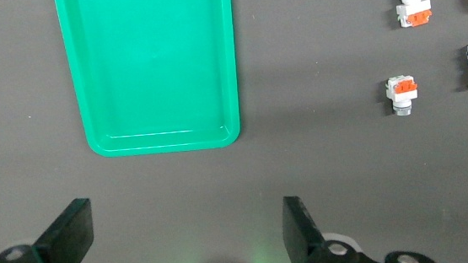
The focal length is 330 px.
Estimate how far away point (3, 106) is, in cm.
57.1
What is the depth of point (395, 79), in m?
0.545
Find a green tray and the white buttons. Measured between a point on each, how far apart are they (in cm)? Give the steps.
Green tray: pixel (147, 50), depth ≈ 54.0 cm
White buttons: pixel (401, 94), depth ≈ 53.6 cm
Difference across the image ≈ 42.6 cm
Depth difference = 54.0 − 53.6 = 0.4 cm
Total distance = √(difference across the image² + depth difference²) = √(42.6² + 0.4²) = 42.6 cm
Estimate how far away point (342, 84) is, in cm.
56.1
